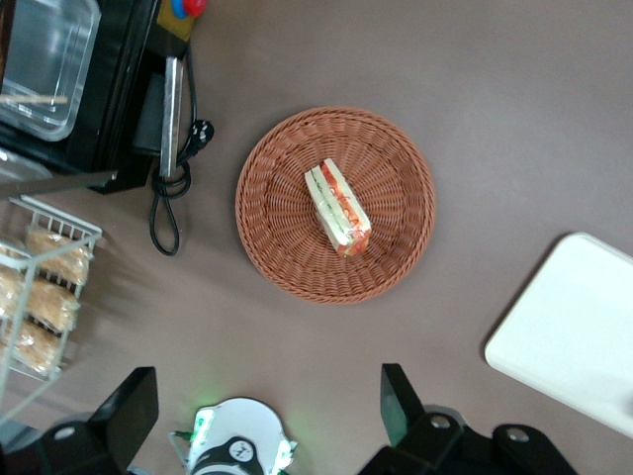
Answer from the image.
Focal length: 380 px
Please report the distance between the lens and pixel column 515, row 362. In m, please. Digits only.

0.665

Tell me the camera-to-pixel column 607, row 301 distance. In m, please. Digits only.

0.627

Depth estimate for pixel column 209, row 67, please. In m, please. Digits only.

0.579

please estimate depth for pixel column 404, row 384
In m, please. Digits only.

0.128

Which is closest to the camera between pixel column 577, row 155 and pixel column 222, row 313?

pixel column 577, row 155

